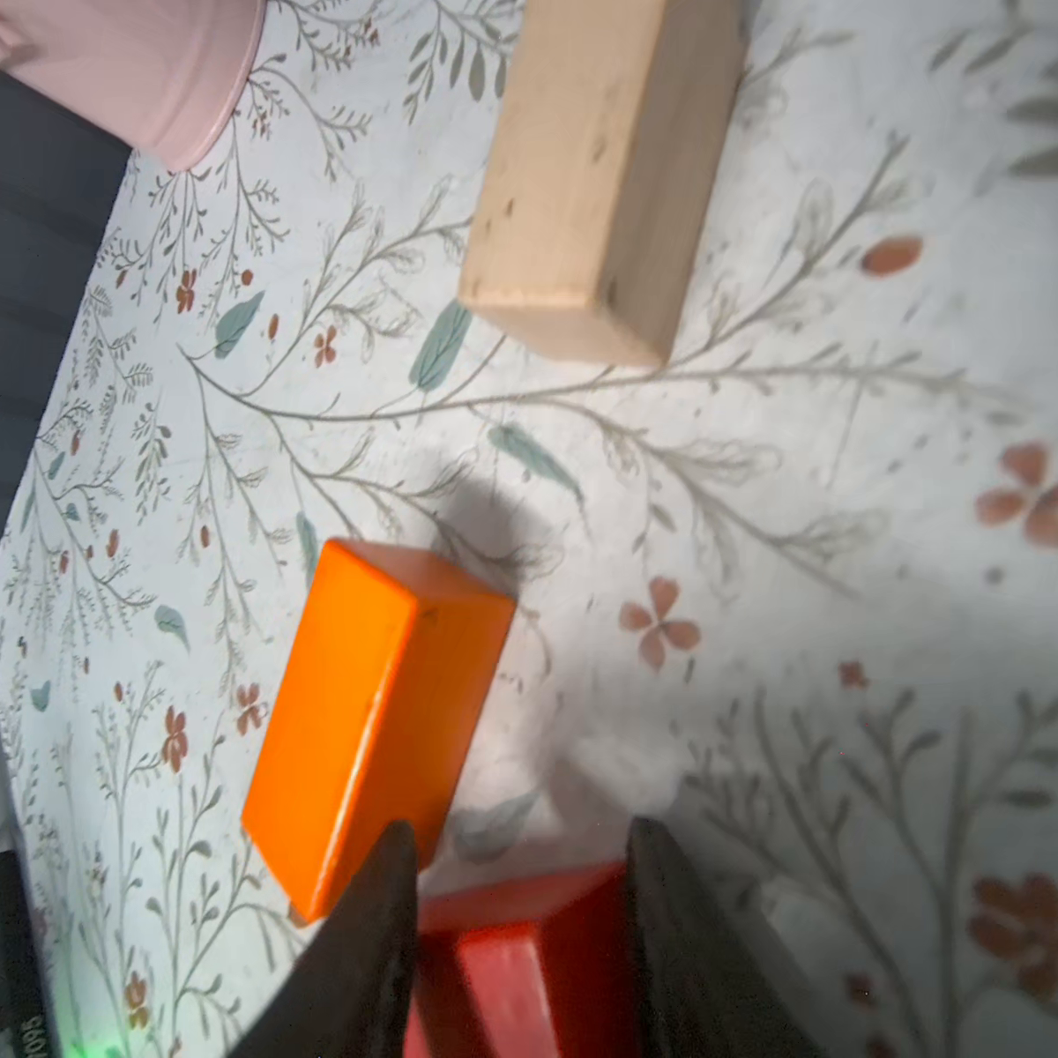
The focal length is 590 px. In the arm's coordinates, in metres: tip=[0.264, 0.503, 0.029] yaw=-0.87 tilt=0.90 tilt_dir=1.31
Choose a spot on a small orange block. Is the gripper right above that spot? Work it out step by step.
Small orange block: at (406, 626)
Spot straight below the gripper: (581, 836)
Gap right in the image ~ -0.016 m
Gap up in the image ~ 0.033 m
Image right, in the arm's axes = (cos(yaw), sin(yaw)) = (cos(-0.87), sin(-0.87)) = (0.645, -0.764)
Image up, in the arm's axes = (-sin(yaw), cos(yaw)) = (0.764, 0.645)
Move = gap right * image right + gap up * image up = -0.016 * (0.645, -0.764) + 0.033 * (0.764, 0.645) = (0.015, 0.034) m
Goal = tip + move = (0.264, 0.503) + (0.015, 0.034) = (0.279, 0.537) m
Length of the move = sqrt(0.015**2 + 0.034**2) = 0.037 m
Lined up (within 0.02 m)? 0.037 >= 0.02, so no
